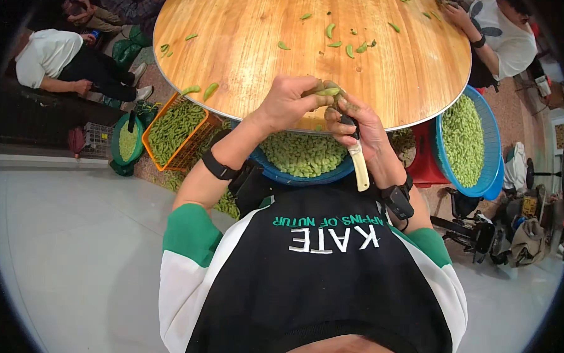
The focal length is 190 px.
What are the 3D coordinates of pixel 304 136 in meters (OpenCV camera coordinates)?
(0.066, -0.117, 0.565)

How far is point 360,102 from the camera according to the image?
0.284 meters

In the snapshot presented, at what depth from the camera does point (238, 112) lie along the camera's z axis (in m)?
0.381

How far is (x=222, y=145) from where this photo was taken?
290 millimetres

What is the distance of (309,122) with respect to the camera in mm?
363

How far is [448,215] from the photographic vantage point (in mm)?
966

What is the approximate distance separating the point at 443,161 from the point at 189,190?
0.693 metres

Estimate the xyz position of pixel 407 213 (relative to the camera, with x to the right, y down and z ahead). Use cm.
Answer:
(21.6, 6.4, 28.0)

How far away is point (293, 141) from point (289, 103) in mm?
307

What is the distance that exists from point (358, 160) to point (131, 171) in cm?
162.8

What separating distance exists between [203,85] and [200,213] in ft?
0.959

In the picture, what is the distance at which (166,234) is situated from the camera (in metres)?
0.250

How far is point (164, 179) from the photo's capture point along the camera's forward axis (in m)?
1.212

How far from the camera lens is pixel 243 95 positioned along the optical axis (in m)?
0.380

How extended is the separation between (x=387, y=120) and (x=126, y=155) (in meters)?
1.608

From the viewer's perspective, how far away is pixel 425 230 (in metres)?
0.273

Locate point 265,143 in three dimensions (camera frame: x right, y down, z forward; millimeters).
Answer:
(-54, -106, 619)
